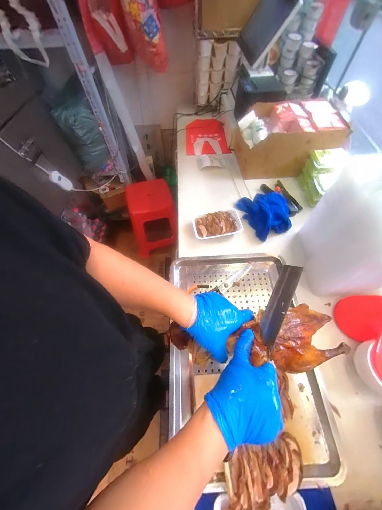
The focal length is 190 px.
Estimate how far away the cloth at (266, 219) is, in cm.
69.3
